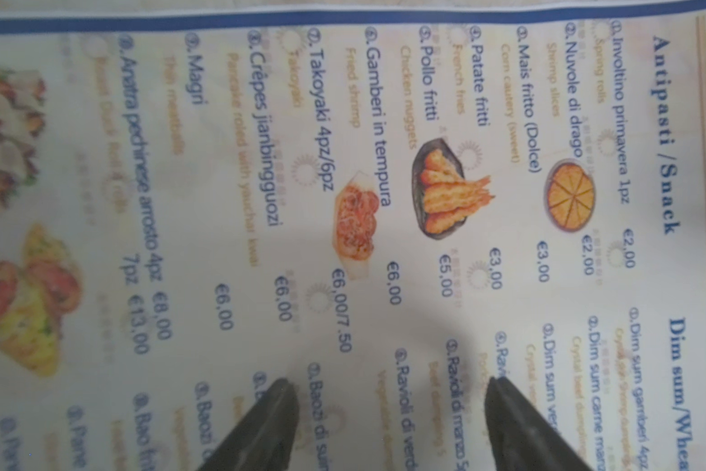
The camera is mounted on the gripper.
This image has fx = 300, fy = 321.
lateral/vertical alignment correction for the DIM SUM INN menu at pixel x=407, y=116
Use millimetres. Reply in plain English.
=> Centering the claw on the DIM SUM INN menu at pixel x=407, y=116 means moving it 7 millimeters to the right and 71 millimeters up.
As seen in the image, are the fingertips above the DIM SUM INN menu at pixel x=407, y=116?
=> No.
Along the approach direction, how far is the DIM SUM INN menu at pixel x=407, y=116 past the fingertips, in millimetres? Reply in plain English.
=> The fingertips would come level with the DIM SUM INN menu at pixel x=407, y=116 after a forward move of 32 millimeters.
